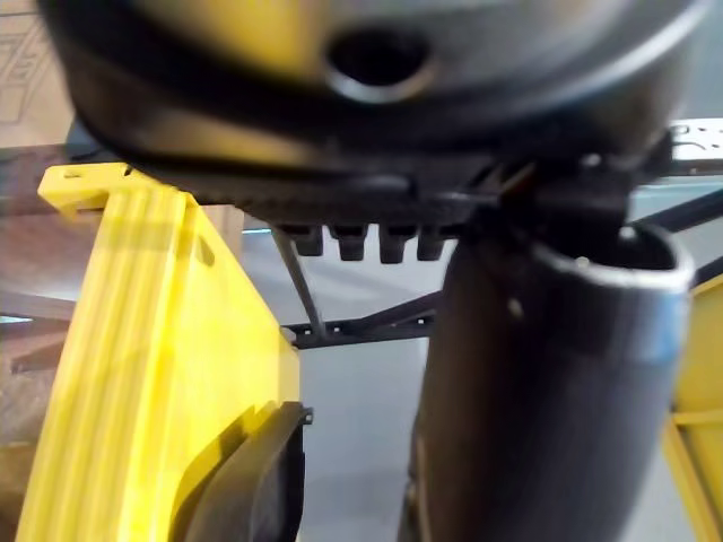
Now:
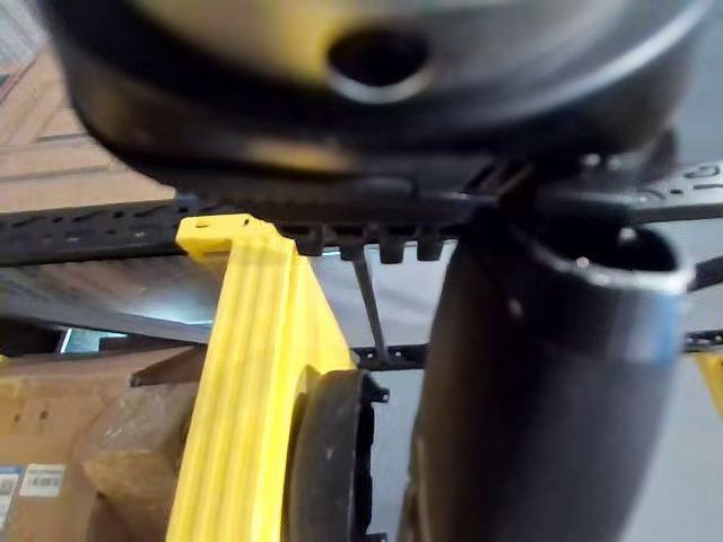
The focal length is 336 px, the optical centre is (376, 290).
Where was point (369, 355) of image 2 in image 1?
[307, 331]
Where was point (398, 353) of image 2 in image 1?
[336, 329]
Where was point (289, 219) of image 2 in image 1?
on the gripper
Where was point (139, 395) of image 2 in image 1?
[20, 383]
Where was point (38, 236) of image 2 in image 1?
out of view
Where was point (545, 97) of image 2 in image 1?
moved
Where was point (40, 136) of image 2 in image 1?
out of view
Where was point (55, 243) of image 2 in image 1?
out of view
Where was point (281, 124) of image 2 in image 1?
on the gripper
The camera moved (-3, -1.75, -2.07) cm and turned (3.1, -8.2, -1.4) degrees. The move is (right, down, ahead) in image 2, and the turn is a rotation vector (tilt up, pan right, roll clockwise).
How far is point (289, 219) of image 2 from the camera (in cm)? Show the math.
Same point in image 1: it moves with the camera, so can't triangulate
Depth by eye ≈ 7.0 cm
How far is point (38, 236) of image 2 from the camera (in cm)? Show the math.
Same point in image 1: out of view, so can't triangulate
Depth by eye ≈ 29.7 cm
